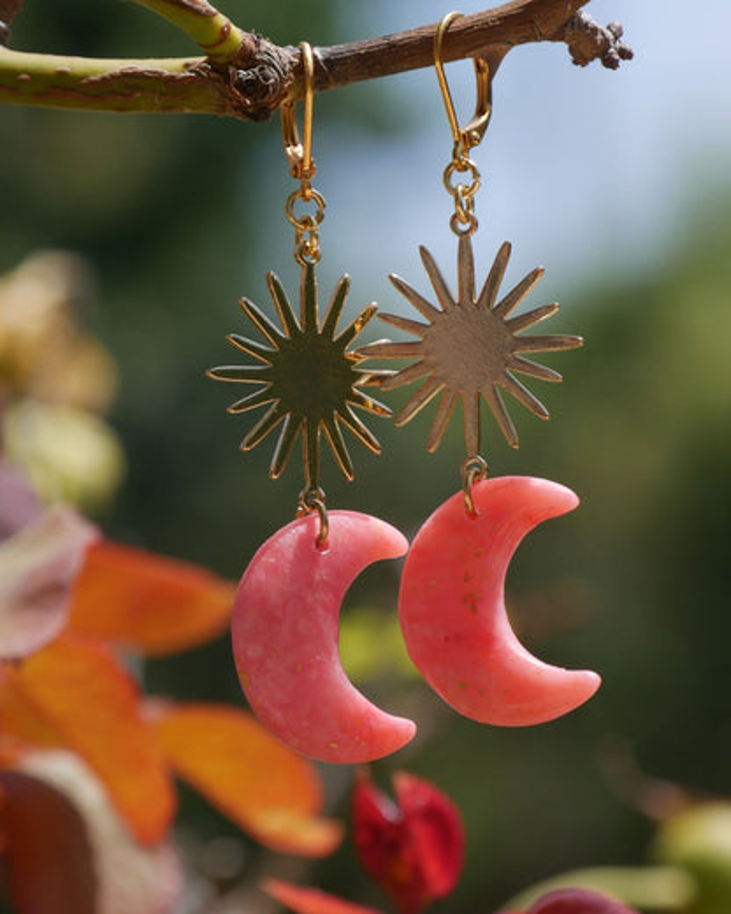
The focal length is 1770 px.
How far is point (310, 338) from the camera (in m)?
0.21
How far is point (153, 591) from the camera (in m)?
0.25
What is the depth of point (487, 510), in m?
0.21
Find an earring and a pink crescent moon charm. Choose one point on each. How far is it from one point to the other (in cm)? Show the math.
Earring: pixel (318, 533), depth ~ 21.5 cm
Pink crescent moon charm: pixel (478, 610), depth ~ 21.2 cm
Difference in the image plane ~ 2.1 cm
Depth difference = 21.5 - 21.2 = 0.3 cm
Straight-line distance = sqrt(difference in the image plane**2 + depth difference**2) = sqrt(2.1**2 + 0.3**2) = 2.1 cm
